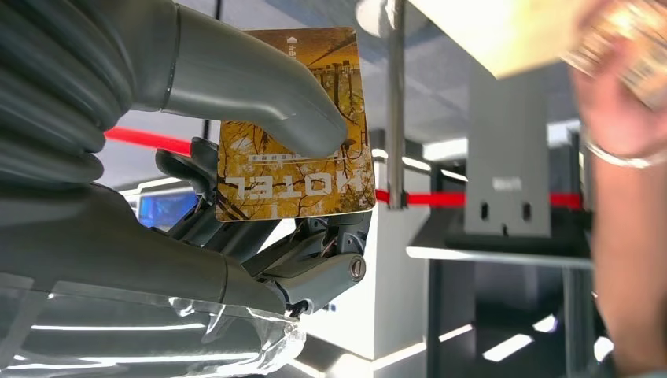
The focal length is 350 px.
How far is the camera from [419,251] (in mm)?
903

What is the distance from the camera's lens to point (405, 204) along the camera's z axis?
1.24 m

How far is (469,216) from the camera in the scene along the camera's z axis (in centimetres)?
90.3

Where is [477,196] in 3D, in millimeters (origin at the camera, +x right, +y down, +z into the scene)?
(372, 22, 906)

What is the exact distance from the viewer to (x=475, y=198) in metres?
0.91

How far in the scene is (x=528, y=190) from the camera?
0.84 metres

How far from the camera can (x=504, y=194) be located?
0.87m

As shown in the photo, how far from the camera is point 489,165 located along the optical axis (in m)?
0.90

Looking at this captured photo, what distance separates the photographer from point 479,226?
885mm

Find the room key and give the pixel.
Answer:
(285, 183)

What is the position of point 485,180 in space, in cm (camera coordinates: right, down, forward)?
(39.3, -1.9, 90.3)
